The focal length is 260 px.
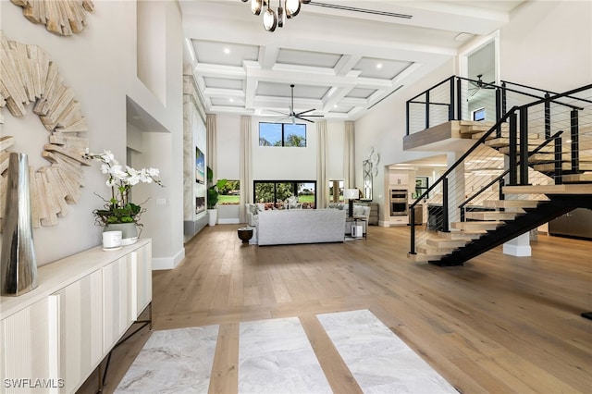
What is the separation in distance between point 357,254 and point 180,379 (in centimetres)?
418

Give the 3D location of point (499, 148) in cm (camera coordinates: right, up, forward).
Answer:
(369, 88, 472)

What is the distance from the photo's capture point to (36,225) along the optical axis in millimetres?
1568

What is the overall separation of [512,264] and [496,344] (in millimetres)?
3225

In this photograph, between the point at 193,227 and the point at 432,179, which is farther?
the point at 432,179

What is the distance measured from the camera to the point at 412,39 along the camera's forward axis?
6.32 metres

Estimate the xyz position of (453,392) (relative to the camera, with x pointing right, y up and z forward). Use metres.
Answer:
(1.01, -1.26, 1.67)

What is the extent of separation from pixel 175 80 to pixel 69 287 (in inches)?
171

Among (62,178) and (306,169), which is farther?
(306,169)

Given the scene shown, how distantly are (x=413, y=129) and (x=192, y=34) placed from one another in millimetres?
6547

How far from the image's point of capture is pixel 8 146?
1.38 meters

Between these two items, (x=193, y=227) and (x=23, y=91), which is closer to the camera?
(x=23, y=91)

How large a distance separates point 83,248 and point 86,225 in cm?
18

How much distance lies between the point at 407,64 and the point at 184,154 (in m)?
6.64

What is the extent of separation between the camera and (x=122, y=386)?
1.74m

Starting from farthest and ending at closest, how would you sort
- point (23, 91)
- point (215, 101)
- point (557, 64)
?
1. point (215, 101)
2. point (557, 64)
3. point (23, 91)

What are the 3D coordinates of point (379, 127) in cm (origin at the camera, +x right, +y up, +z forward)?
(329, 274, 1024)

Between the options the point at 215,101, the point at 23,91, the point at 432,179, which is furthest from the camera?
the point at 432,179

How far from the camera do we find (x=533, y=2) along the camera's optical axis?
16.7 feet

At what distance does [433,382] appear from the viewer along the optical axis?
5.79 ft

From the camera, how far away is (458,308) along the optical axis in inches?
114

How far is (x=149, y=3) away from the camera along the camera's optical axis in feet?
13.4

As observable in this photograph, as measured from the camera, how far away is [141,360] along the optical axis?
202 centimetres
